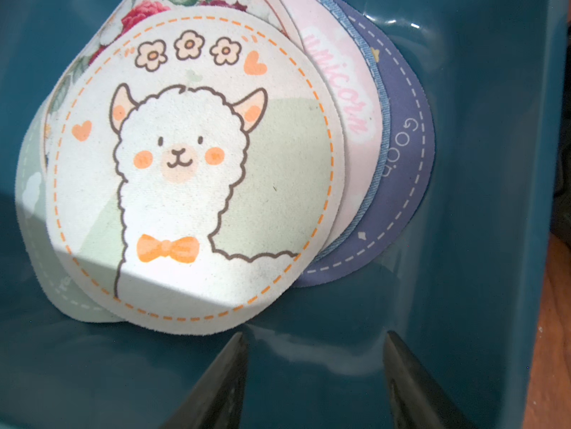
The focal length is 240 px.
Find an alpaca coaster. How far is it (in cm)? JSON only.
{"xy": [194, 183], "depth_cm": 13.4}
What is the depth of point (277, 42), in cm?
13.9
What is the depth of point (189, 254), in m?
0.130
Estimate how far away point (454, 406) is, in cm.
6.1
